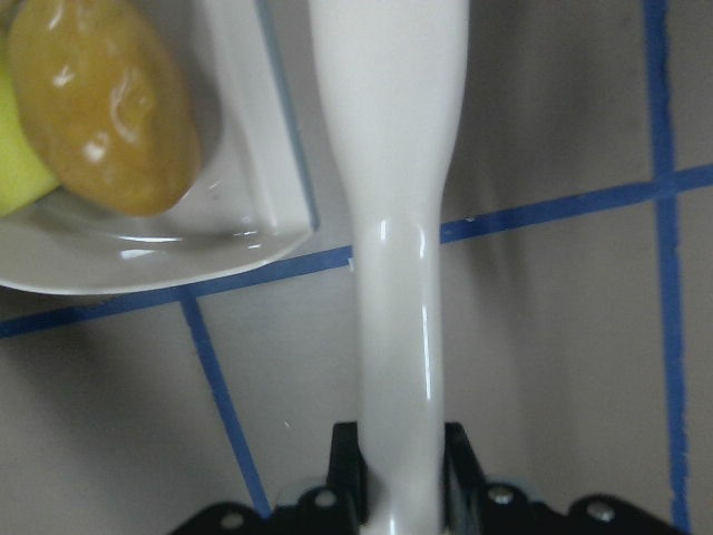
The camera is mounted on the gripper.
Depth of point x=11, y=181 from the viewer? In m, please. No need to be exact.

The camera is 0.23 m from point x=11, y=181.

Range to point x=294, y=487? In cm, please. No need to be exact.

The camera is 31 cm from point x=294, y=487.

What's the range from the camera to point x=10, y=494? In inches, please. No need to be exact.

Estimated at 13 in.

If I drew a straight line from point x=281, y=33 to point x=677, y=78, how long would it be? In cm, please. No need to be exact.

Roughly 17 cm in a straight line.

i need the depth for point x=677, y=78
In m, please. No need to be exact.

Looks like 0.22 m.

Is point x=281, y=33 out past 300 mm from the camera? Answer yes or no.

No.

